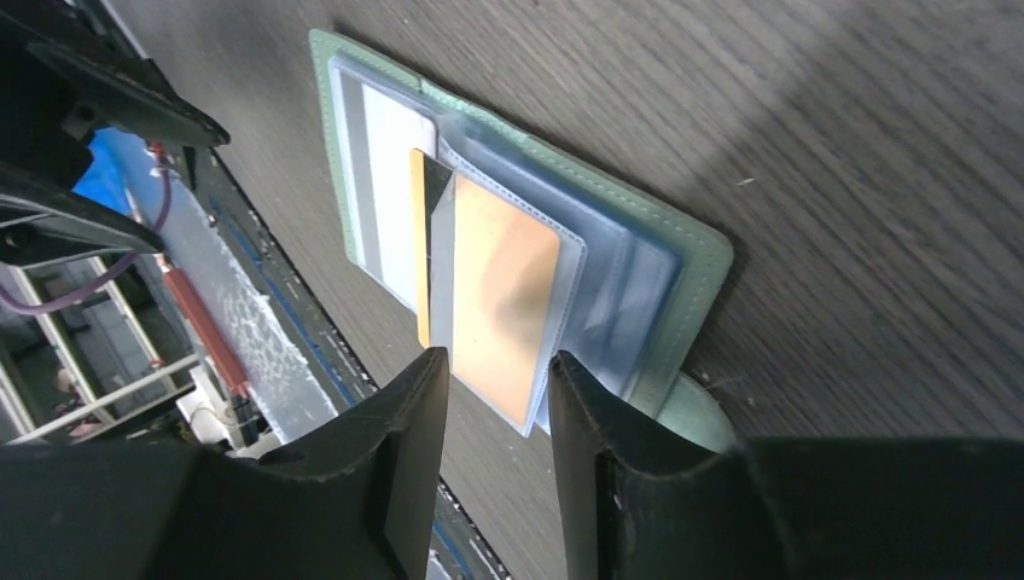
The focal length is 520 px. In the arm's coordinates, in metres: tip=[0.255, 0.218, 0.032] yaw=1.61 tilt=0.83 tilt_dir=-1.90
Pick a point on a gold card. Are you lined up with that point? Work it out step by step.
Gold card: at (501, 290)
Going straight down, the gripper lands at: (522, 342)
Error right in the image: about -0.007 m
Error up in the image: about 0.014 m
Image right, in the arm's axes = (cos(yaw), sin(yaw)) = (cos(1.61), sin(1.61)) = (-0.039, 0.999)
Image up, in the arm's axes = (-sin(yaw), cos(yaw)) = (-0.999, -0.039)
Move = error right * image right + error up * image up = -0.007 * (-0.039, 0.999) + 0.014 * (-0.999, -0.039) = (-0.014, -0.008) m
Target = tip + move = (0.255, 0.218) + (-0.014, -0.008) = (0.241, 0.210) m
Length of the move = sqrt((-0.014)^2 + (-0.008)^2) = 0.016 m
Lined up (within 0.02 m)? 0.016 < 0.02, so yes
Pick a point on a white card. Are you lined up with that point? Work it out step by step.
White card: at (393, 193)
Going straight down, the gripper lands at: (522, 342)
Error right in the image: about -0.065 m
Error up in the image: about 0.026 m
Image right, in the arm's axes = (cos(yaw), sin(yaw)) = (cos(1.61), sin(1.61)) = (-0.039, 0.999)
Image up, in the arm's axes = (-sin(yaw), cos(yaw)) = (-0.999, -0.039)
Move = error right * image right + error up * image up = -0.065 * (-0.039, 0.999) + 0.026 * (-0.999, -0.039) = (-0.023, -0.066) m
Target = tip + move = (0.255, 0.218) + (-0.023, -0.066) = (0.232, 0.152) m
Length of the move = sqrt((-0.023)^2 + (-0.066)^2) = 0.070 m
Lined up (within 0.02 m)? 0.070 >= 0.02, so no
